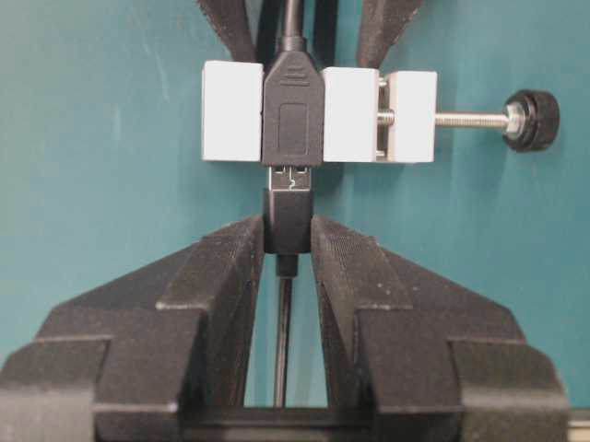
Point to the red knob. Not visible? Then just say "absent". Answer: absent
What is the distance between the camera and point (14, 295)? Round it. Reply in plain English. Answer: About 17 centimetres from the camera.
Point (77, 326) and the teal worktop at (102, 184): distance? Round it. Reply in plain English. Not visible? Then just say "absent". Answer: My estimate is 10 centimetres.
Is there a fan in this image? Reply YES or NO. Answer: NO
